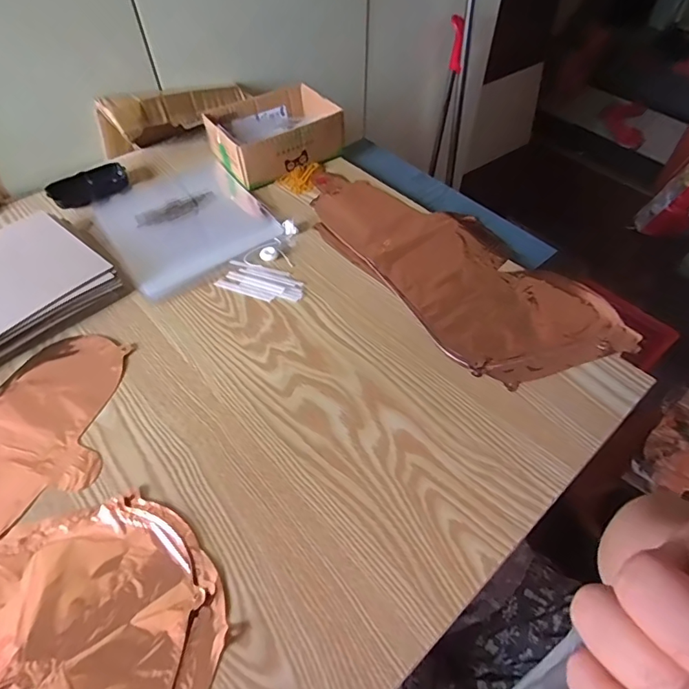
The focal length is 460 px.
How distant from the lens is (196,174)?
2.512 ft

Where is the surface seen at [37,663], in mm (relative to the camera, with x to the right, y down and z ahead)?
(-232, 241, 350)

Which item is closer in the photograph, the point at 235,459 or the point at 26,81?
the point at 235,459

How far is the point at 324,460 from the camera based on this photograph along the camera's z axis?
17.67 inches

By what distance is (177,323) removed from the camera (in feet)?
1.81

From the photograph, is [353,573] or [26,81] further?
[26,81]

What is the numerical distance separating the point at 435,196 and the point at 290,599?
62.6 cm

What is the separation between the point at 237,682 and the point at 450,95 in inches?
51.33

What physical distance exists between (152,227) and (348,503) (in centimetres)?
47.9

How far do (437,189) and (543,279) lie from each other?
0.833 ft

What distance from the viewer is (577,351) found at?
527 mm

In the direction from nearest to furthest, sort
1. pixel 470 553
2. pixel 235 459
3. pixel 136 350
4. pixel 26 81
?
pixel 470 553 < pixel 235 459 < pixel 136 350 < pixel 26 81

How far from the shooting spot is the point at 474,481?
0.43m

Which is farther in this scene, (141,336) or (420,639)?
(141,336)

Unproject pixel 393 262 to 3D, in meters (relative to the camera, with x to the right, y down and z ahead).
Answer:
(0.065, -0.107, 0.607)

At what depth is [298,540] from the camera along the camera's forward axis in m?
0.40

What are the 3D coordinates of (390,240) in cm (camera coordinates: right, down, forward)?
(6.3, -14.1, 62.7)

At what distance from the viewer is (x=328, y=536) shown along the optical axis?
0.41 metres

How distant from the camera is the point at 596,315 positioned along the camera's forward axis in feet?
1.84

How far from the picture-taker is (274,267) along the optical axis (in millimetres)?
611

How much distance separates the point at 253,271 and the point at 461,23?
0.95m

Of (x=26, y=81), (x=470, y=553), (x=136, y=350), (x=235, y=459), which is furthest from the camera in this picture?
(x=26, y=81)

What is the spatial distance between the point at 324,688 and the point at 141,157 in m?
0.77
